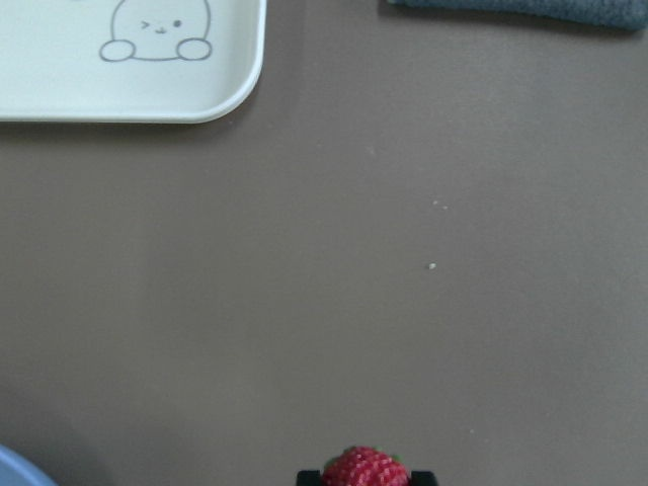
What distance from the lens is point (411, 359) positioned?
0.22m

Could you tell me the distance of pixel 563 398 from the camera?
8.20 inches

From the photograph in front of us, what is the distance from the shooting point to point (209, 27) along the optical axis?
0.24m

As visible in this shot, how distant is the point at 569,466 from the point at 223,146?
0.22 metres

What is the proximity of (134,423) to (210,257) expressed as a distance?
8.8 centimetres

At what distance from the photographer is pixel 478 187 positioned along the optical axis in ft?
0.73

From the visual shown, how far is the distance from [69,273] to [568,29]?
0.28 meters

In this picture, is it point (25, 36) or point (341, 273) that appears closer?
point (341, 273)

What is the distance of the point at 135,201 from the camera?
238 mm

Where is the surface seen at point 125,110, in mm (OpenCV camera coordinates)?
(-102, -67, 239)

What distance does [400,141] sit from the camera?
9.00 inches

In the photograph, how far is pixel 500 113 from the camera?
225mm

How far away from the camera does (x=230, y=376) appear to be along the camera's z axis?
22.5 centimetres

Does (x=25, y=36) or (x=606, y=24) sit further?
(x=25, y=36)

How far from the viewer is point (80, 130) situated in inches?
9.67

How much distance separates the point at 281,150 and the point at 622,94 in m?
0.17

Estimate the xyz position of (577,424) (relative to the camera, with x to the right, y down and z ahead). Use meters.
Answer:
(0.112, 0.081, 0.207)

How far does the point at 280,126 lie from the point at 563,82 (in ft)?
0.45

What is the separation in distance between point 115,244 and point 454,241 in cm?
16.8

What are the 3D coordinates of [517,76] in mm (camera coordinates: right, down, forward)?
(94, -80, 227)
